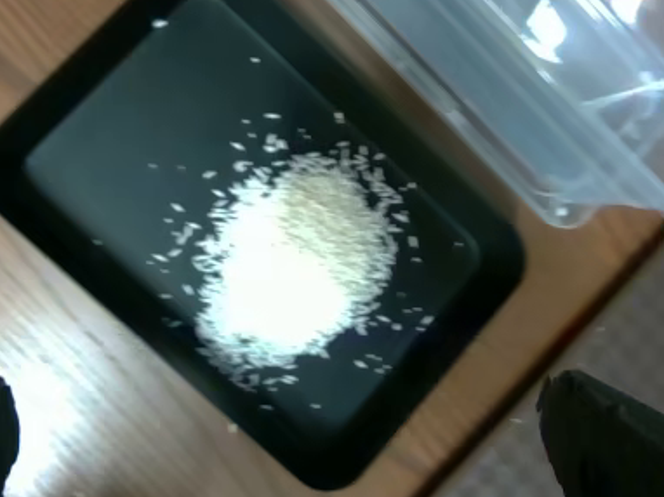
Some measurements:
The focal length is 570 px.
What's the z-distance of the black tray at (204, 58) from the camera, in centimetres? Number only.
34.8
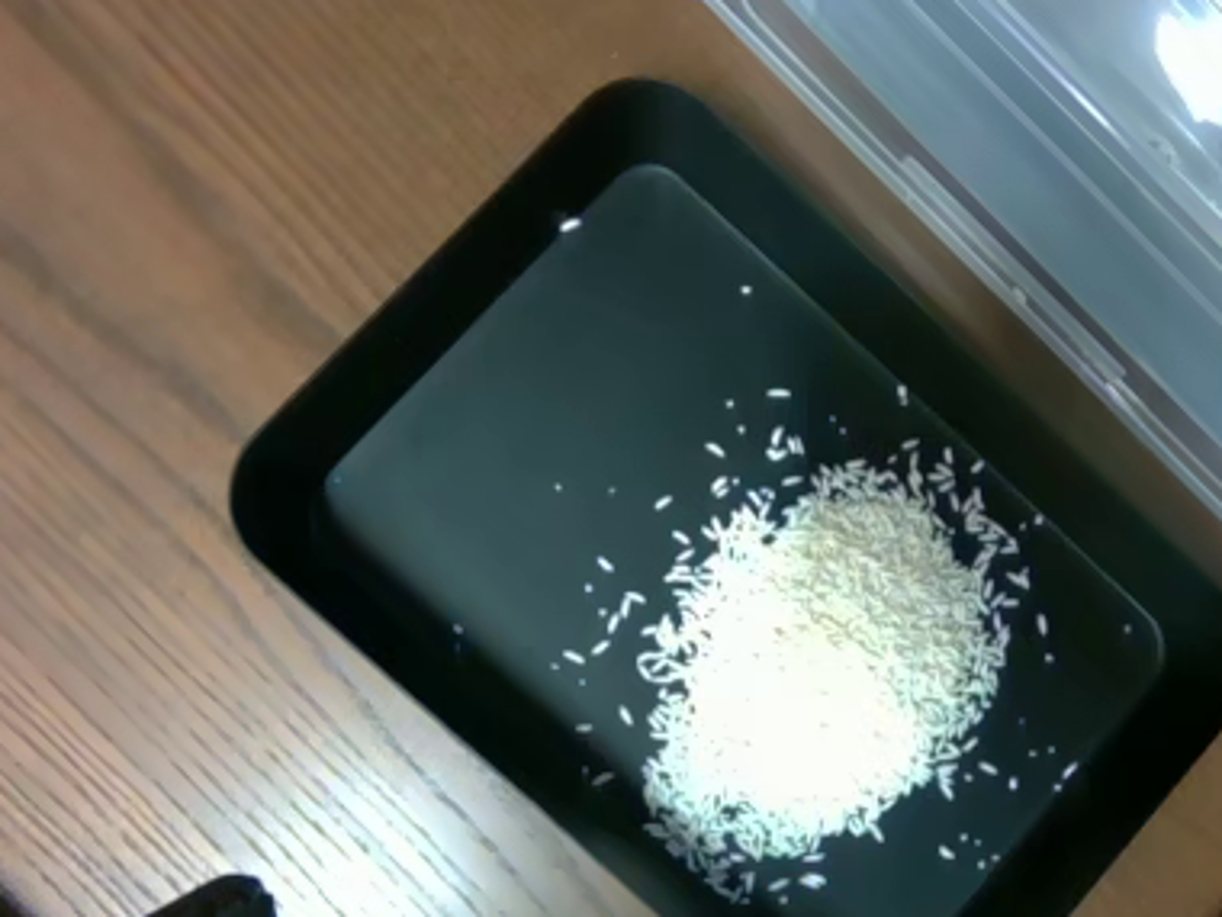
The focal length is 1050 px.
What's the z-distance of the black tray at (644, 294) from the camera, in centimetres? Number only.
34.8
